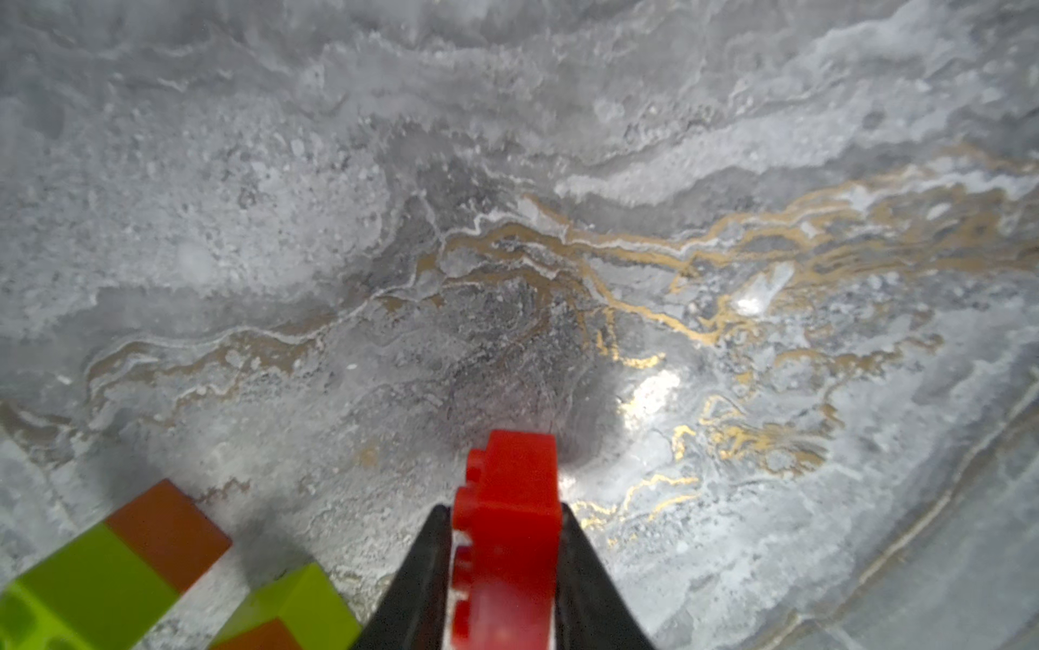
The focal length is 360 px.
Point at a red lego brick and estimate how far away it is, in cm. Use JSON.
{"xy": [506, 502], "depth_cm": 7.7}
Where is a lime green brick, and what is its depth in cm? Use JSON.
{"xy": [92, 597], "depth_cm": 9.9}
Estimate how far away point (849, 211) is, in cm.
8.9
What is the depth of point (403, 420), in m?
0.112
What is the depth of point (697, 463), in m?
0.105
